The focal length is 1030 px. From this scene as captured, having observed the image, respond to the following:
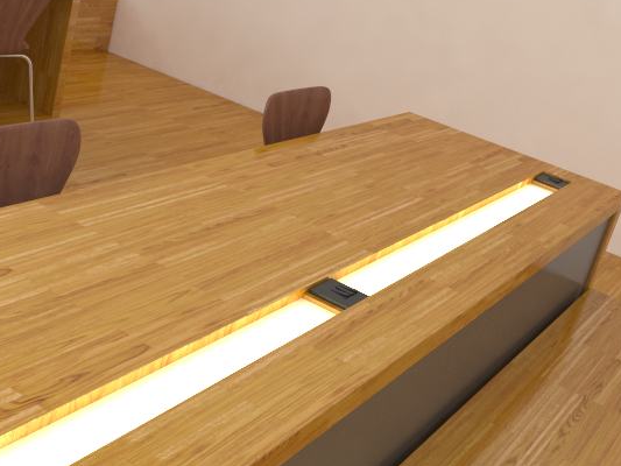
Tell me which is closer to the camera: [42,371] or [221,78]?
[42,371]

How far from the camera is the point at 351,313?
1.86 m

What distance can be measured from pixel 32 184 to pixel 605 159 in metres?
3.15

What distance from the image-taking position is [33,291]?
162 cm

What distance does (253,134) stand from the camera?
5.02 meters

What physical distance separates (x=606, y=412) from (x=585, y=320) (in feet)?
1.84

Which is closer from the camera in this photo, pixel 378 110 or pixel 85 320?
pixel 85 320

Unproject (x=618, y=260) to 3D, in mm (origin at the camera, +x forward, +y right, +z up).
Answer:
(4651, 1349, -119)

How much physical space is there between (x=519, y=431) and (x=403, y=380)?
53 centimetres

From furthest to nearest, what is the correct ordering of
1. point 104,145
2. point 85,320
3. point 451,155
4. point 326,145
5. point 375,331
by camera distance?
point 104,145
point 451,155
point 326,145
point 375,331
point 85,320

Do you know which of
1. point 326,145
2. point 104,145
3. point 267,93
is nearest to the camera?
point 326,145

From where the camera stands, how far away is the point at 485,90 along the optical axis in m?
4.86

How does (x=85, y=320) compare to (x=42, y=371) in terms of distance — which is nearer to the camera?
(x=42, y=371)

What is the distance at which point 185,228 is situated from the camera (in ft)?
6.66

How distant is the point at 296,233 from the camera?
217cm

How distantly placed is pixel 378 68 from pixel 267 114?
2333 mm

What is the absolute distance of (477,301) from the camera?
2.08m

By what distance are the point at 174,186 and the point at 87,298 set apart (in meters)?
0.63

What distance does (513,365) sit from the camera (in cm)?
261

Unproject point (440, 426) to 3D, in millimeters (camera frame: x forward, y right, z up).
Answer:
(2225, 275, -411)

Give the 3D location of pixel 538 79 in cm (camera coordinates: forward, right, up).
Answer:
(473, 103, 69)

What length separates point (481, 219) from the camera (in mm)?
2674

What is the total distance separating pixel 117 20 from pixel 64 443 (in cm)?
479
